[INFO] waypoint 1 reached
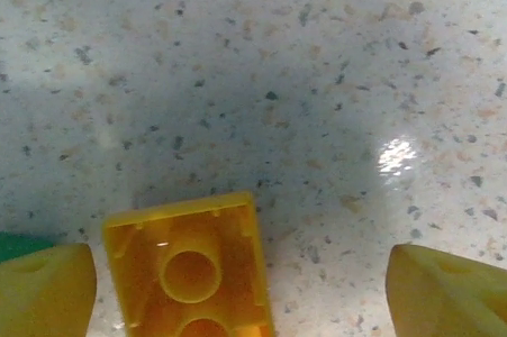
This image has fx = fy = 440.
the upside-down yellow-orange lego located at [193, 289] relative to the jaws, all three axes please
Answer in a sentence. The move is 1.0cm to the left, 0.5cm down and 0.1cm back.
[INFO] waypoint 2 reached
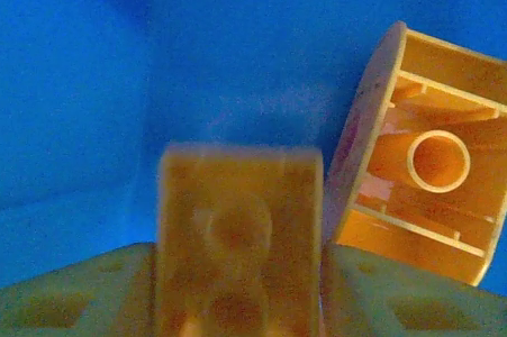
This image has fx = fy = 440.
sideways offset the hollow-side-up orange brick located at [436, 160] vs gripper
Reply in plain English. Roughly 4.6cm to the right for the hollow-side-up orange brick located at [436, 160].
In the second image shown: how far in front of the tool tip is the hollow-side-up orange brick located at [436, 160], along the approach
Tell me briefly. Looks like 1.9cm.
